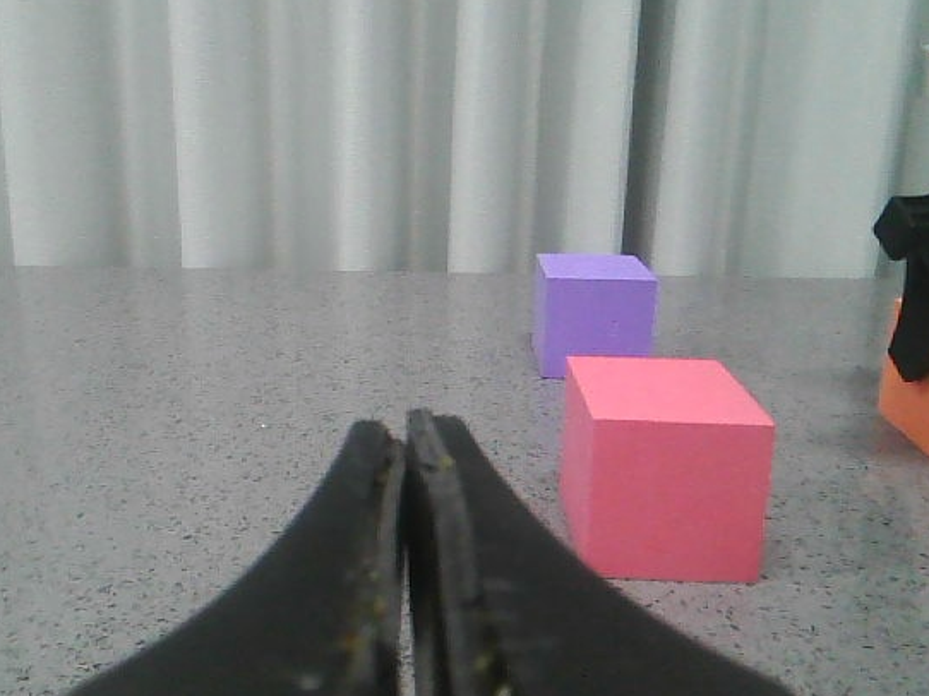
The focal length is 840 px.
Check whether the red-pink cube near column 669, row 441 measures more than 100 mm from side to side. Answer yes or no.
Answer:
no
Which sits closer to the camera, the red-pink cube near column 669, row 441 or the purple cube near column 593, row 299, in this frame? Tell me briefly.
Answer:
The red-pink cube sits closer.
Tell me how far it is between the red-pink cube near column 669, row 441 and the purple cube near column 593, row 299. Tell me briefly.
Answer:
Straight line: 193 mm.
